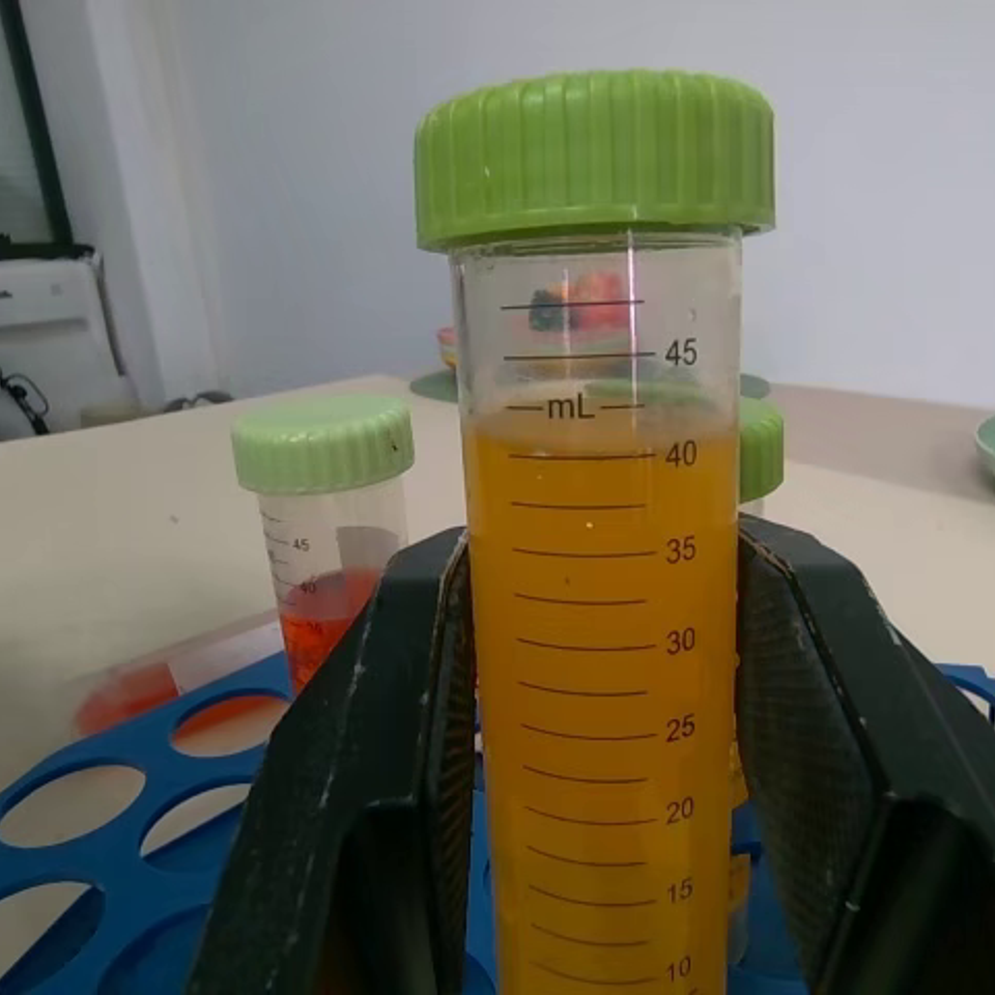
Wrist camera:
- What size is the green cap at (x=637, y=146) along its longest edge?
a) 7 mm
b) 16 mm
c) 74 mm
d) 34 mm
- d
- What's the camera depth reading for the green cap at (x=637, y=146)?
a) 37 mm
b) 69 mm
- b
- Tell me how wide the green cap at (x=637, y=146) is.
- 13 mm
